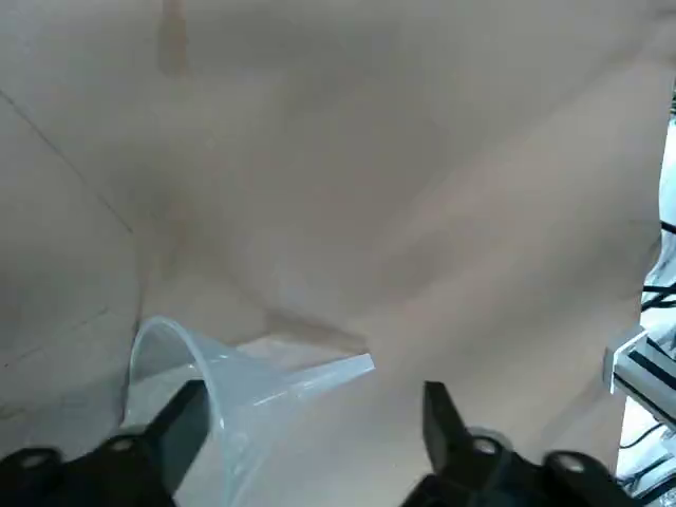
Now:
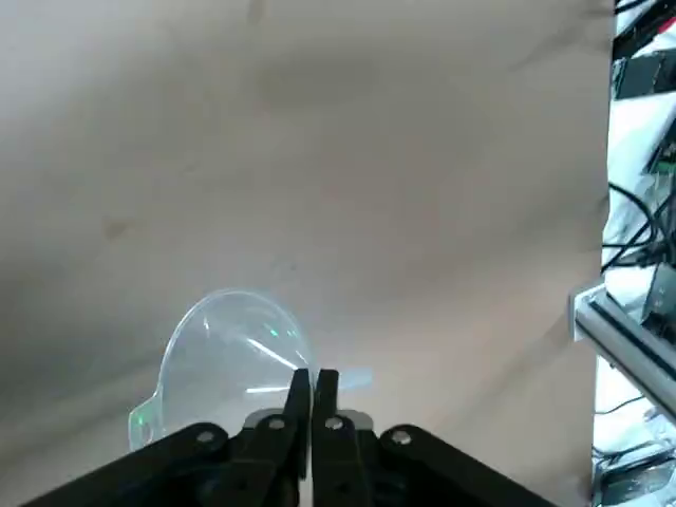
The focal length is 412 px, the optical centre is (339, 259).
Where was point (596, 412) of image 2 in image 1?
[621, 447]
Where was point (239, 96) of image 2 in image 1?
[167, 191]
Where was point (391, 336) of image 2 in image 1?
[411, 442]
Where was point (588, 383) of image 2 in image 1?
[617, 425]
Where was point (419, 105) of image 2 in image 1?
[446, 164]
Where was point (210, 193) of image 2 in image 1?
[140, 339]
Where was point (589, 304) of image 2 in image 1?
[629, 356]
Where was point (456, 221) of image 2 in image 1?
[490, 299]
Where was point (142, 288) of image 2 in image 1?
hidden
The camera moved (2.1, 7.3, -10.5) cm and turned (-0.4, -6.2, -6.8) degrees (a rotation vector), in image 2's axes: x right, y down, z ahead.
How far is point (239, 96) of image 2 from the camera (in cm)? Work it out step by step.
Same point in image 1: (167, 191)
Lens distortion: small
Corrected for the turn = (167, 191) rotated by (0.4, 6.2, 6.8) degrees = (226, 174)
Shift in y = 174 − 96 = 78 px
Pixels from centre = 174 − 259 = -85 px
Depth = (focal length × move down − pixels from centre × move ahead) / shift = (412 × 7.3 − (-85) × (-10.5)) / 78 = (3007.6 − 892.5) / 78 = 2115.1 / 78 = 27.1 cm
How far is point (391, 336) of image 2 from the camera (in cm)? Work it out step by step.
Same point in image 1: (411, 442)
Lens distortion: small
Corrected for the turn = (411, 442) rotated by (0.4, 6.2, 6.8) degrees = (435, 453)
Shift in y = 453 − 336 = 117 px
Pixels from centre = 453 − 259 = 194 px
Depth = (focal length × move down − pixels from centre × move ahead) / shift = (412 × 7.3 − 194 × (-10.5)) / 117 = (3007.6 − (-2037)) / 117 = 5044.6 / 117 = 43.1 cm
